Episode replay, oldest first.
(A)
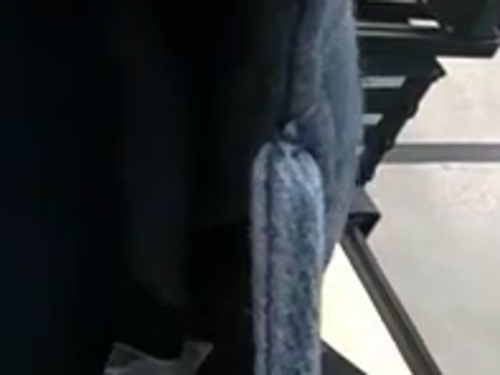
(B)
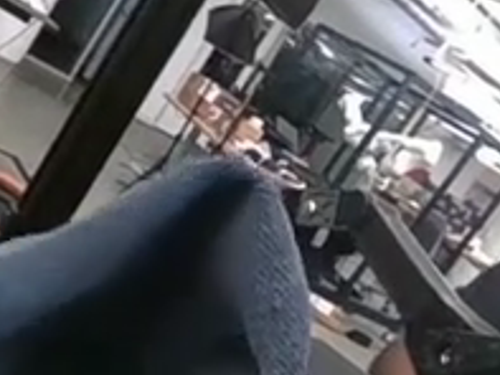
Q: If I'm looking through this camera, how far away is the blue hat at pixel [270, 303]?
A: 0.3 ft
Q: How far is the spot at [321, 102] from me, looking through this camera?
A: 18.2 ft
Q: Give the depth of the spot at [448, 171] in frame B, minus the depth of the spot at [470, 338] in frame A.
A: 11.3 ft
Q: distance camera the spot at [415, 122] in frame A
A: 7.7 ft
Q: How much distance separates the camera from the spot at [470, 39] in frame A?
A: 2.6 ft
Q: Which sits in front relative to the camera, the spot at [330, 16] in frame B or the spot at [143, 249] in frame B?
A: The spot at [143, 249] in frame B
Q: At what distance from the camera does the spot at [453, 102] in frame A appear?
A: 8.2 ft
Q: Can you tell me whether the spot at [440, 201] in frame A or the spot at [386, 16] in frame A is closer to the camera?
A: The spot at [386, 16] in frame A
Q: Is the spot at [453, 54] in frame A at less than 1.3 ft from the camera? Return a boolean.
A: False
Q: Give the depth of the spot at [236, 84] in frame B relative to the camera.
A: 18.8 ft
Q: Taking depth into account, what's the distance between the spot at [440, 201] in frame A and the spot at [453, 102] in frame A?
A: 1.6 ft
